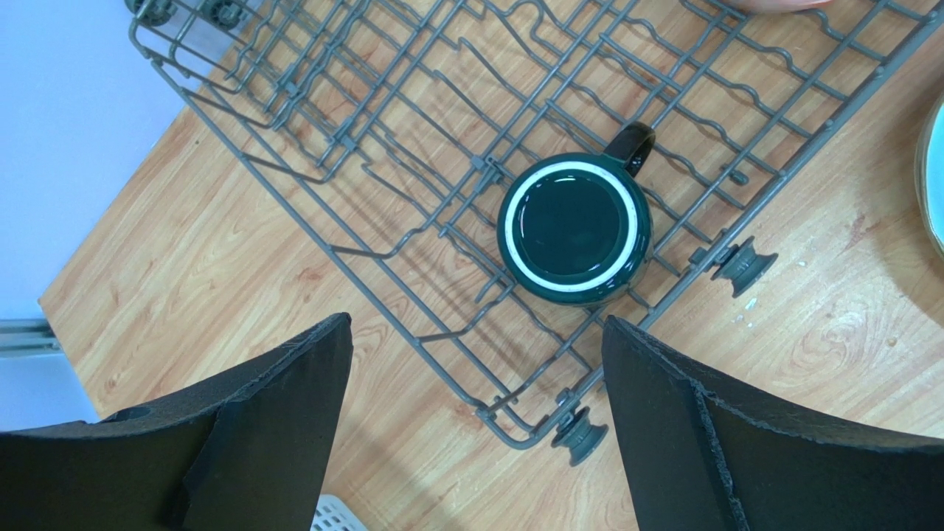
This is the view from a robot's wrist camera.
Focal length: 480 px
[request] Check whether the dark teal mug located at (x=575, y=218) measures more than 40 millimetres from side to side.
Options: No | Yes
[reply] Yes
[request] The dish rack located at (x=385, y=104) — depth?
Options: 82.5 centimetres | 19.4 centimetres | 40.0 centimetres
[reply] 40.0 centimetres
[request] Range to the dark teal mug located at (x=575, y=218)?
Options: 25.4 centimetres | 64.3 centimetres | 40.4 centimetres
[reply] 25.4 centimetres
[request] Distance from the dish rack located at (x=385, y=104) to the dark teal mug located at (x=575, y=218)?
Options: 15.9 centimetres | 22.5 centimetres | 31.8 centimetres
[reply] 22.5 centimetres
